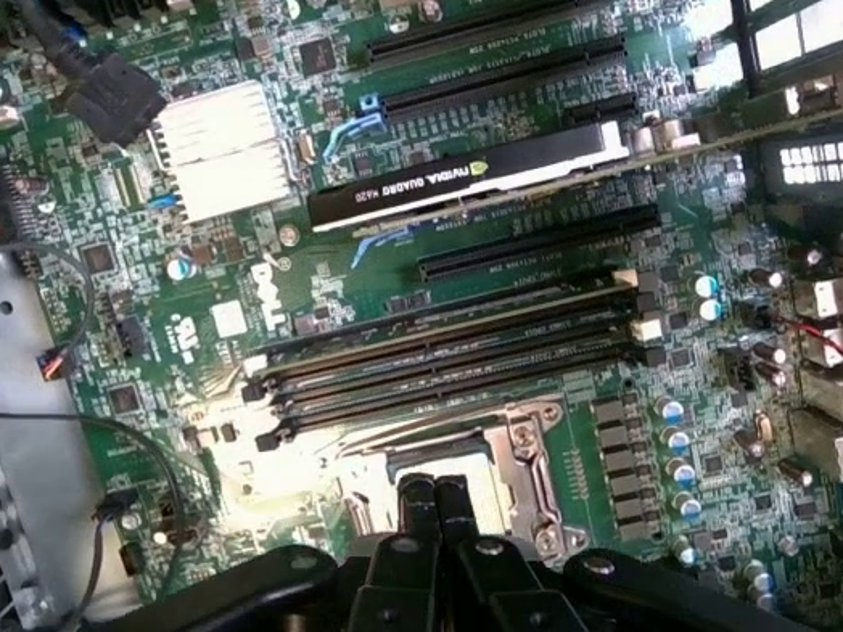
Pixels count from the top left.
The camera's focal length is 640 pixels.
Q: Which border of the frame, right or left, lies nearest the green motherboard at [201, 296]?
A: Left
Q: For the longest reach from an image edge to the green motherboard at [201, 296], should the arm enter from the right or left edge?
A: Right
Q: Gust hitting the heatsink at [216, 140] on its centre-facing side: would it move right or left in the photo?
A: Left
